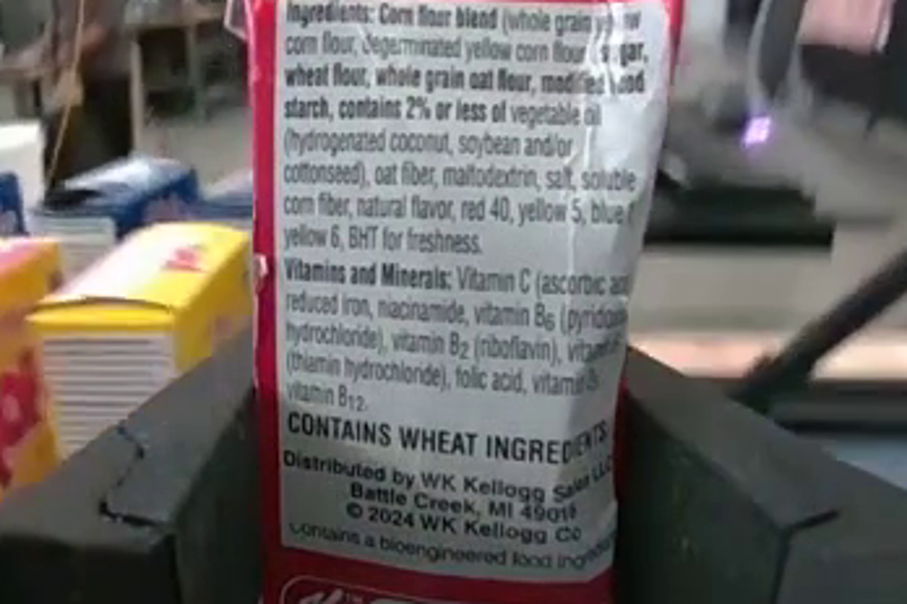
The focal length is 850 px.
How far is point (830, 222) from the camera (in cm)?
99.5
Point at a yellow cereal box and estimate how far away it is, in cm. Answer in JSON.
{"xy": [136, 321], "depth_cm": 22.0}
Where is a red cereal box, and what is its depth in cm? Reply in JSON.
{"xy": [460, 68], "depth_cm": 7.2}
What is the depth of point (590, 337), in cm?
7.4
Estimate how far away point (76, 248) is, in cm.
34.2
